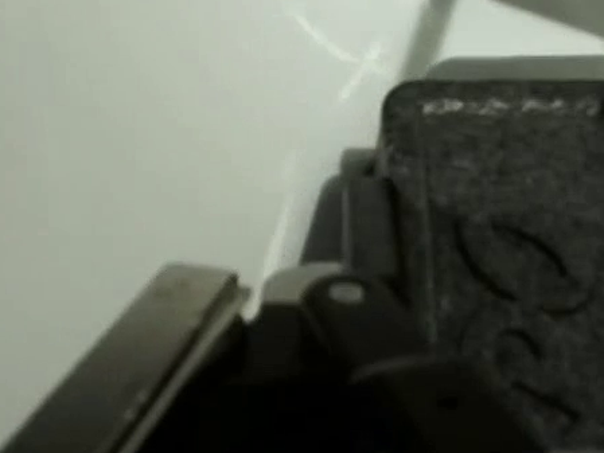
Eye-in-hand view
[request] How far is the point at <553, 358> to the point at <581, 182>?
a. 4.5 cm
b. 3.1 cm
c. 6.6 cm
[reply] b. 3.1 cm
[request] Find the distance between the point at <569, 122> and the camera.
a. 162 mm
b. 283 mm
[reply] a. 162 mm
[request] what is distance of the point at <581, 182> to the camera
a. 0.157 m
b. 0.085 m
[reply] a. 0.157 m
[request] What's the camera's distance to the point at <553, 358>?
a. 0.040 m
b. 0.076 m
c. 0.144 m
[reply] c. 0.144 m
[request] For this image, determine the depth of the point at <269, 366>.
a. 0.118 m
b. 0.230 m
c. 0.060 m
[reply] a. 0.118 m
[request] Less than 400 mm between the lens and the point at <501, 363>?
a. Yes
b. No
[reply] a. Yes
